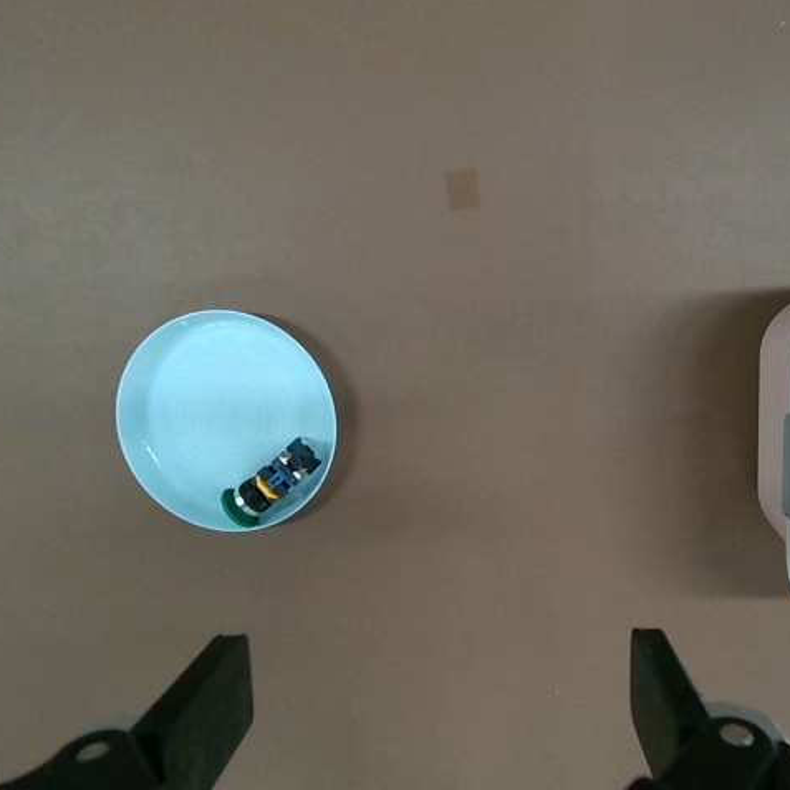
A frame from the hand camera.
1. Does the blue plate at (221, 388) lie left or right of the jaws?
Left.
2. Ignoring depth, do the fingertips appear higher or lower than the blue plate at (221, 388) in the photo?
The fingertips are lower in the photo.
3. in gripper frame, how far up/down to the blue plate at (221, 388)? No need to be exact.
The gripper should go 4 centimetres up.
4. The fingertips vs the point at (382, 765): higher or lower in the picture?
The fingertips are higher in the picture.
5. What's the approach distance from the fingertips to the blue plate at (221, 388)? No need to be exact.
38 centimetres or so.
